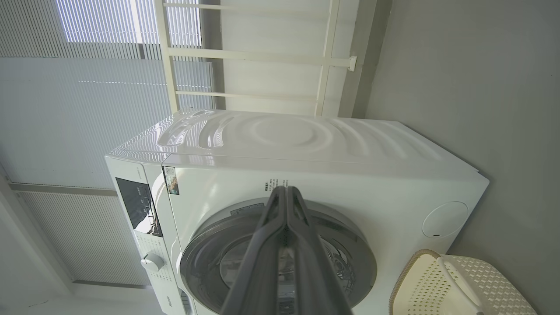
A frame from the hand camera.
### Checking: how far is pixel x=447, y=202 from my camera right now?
About 0.430 m

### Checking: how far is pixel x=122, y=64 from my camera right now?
About 1.115 m

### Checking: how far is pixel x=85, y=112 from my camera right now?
About 1.217 m

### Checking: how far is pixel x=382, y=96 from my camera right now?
About 0.882 m

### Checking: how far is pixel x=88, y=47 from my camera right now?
About 1.075 m

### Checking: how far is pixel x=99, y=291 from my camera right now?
About 1.875 m

